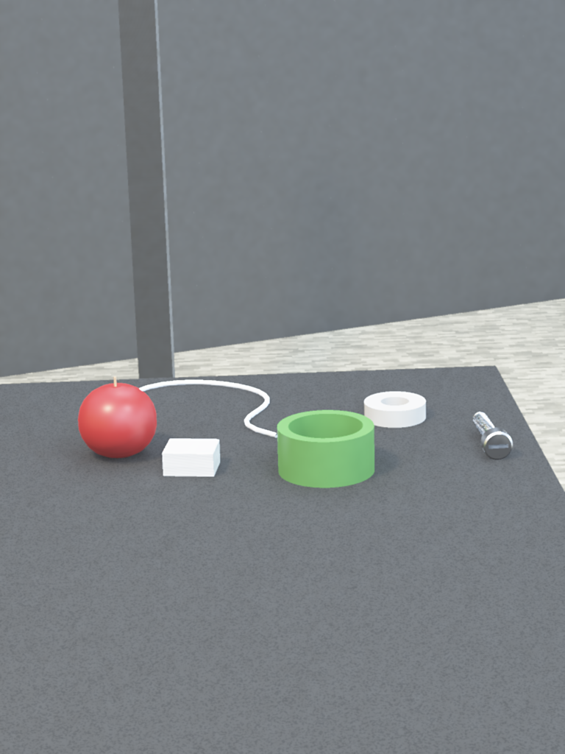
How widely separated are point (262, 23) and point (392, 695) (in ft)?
11.356

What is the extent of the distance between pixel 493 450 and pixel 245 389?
36.5cm

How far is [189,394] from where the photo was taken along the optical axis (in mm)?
1969

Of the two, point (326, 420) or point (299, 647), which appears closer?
point (299, 647)

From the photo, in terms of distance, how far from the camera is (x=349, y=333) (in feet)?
15.771

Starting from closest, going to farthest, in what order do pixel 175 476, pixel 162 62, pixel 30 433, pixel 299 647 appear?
pixel 299 647 → pixel 175 476 → pixel 30 433 → pixel 162 62

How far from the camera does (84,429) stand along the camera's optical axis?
5.715ft

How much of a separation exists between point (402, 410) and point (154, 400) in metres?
0.302

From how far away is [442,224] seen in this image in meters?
4.883

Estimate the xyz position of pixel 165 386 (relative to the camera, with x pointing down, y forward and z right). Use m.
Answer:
(0.011, 2.001, -0.139)

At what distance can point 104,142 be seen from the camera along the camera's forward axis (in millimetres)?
4432

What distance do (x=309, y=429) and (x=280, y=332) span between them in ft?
9.985

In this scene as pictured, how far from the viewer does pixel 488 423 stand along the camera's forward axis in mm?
1774

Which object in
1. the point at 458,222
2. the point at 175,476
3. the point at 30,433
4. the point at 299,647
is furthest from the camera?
the point at 458,222

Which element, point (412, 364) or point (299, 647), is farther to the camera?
point (412, 364)

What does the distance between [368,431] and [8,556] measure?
385 millimetres

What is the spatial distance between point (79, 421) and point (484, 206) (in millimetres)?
3311

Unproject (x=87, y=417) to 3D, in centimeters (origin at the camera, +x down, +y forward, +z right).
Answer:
(4.2, 173.7, -20.1)

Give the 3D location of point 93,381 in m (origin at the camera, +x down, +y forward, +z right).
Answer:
(0.006, 2.025, -0.228)

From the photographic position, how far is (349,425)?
173.2 centimetres

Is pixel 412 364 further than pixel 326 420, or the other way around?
pixel 412 364

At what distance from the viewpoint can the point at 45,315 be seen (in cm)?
449.9

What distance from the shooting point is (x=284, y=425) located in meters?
1.705
